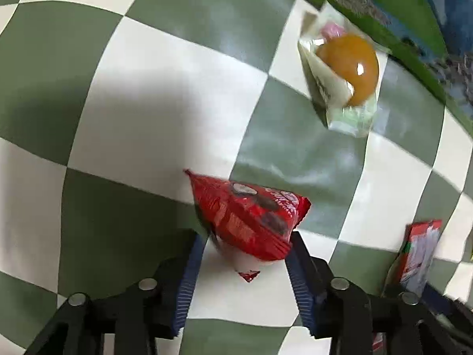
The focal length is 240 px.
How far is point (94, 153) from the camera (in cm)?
9.9
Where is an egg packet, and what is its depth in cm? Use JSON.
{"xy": [329, 24], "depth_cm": 11.8}
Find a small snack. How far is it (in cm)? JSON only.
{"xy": [254, 220], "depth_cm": 9.7}
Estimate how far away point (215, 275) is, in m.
0.128
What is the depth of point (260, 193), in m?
0.110
